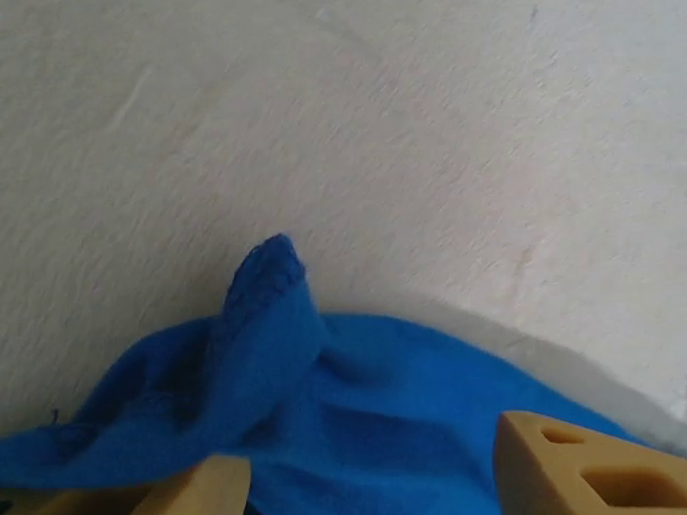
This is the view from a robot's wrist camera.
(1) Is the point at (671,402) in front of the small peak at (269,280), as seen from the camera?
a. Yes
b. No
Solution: b. No
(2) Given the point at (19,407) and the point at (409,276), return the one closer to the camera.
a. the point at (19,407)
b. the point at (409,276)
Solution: a. the point at (19,407)
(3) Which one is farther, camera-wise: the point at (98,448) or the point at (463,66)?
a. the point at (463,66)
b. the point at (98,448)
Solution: a. the point at (463,66)
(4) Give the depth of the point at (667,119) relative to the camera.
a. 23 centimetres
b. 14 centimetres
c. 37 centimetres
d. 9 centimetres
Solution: b. 14 centimetres
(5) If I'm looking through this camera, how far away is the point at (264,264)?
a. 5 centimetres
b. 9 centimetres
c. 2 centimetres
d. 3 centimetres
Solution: b. 9 centimetres
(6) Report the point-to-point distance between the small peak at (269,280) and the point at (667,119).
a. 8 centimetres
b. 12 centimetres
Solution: b. 12 centimetres
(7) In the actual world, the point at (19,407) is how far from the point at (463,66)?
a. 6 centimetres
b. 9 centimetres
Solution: b. 9 centimetres
